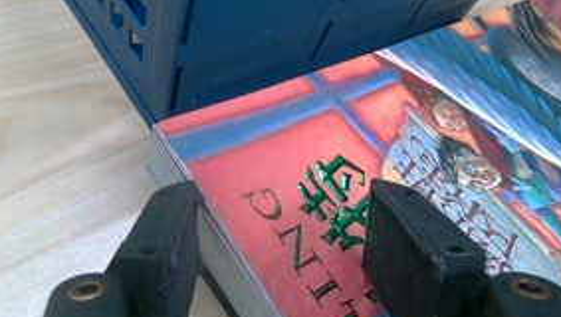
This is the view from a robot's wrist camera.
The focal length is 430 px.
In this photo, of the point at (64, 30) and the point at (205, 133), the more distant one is the point at (64, 30).
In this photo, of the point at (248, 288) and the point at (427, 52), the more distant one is the point at (427, 52).
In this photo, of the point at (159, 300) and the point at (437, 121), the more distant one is the point at (437, 121).
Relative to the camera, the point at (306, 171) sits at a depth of 10.5 centimetres.
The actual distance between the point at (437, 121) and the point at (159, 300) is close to 11.0 centimetres.
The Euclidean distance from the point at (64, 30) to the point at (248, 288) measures 17.8 centimetres.
